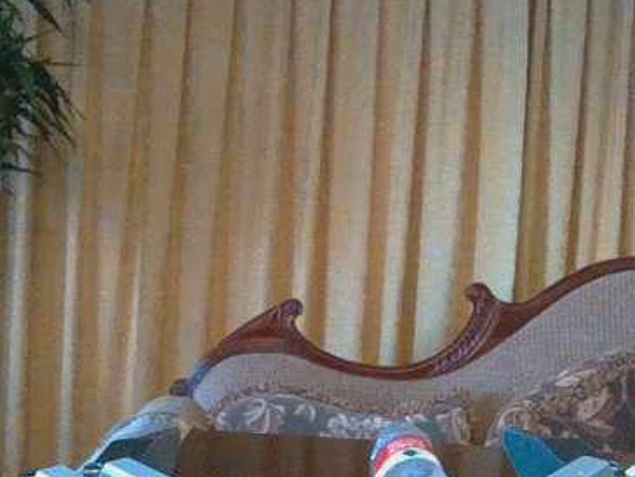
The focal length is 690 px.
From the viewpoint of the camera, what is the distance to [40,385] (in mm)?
2549

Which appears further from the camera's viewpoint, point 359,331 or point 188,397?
point 359,331

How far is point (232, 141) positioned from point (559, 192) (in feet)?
4.102

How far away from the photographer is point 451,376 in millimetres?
2016

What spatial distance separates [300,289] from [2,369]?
3.805 ft

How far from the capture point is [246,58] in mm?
2592

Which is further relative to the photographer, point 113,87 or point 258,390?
point 113,87

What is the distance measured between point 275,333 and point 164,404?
38.1 cm

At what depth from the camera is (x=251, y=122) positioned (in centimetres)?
258.6

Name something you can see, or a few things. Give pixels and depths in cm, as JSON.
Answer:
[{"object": "bottle", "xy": [407, 465], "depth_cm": 60.4}]

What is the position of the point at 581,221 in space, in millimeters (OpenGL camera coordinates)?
(1016, 62, -2654)

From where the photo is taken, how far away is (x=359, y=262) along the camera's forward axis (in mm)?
2582

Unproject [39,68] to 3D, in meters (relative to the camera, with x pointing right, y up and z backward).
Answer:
(-0.816, 0.496, -2.027)

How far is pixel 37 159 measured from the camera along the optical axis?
100.93 inches

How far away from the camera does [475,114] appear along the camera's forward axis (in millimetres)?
2604

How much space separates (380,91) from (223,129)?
60.0cm

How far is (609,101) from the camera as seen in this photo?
8.700 feet
